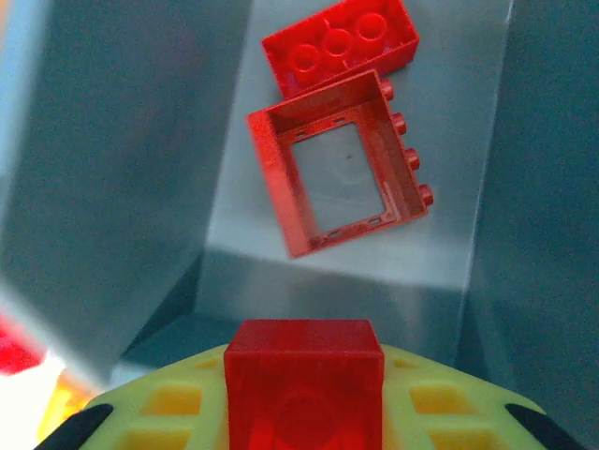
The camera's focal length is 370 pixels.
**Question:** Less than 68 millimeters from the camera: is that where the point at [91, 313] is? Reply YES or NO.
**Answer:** NO

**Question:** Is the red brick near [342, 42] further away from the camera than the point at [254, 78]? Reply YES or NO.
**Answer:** NO

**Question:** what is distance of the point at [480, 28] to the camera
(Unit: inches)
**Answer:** The camera is 6.9 inches from the point at [480, 28].

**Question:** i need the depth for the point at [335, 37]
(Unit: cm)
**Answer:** Maybe 16.4 centimeters.

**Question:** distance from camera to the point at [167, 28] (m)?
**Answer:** Close to 0.120 meters.

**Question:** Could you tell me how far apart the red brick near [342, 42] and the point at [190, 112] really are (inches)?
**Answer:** Estimated: 3.0 inches.

